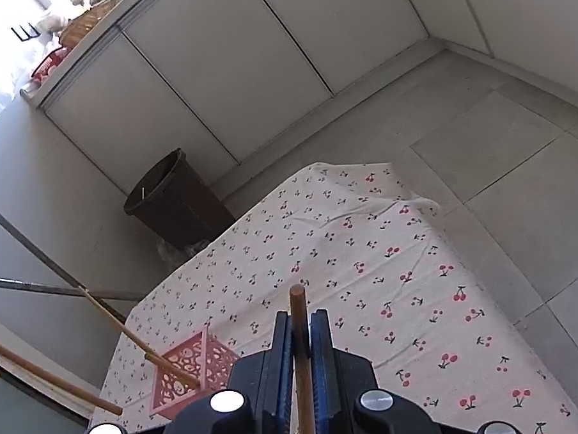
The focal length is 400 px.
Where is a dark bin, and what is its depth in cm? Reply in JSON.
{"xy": [172, 200], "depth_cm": 108.2}
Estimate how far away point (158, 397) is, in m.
0.340
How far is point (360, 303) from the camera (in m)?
0.406
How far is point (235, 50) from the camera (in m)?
1.132
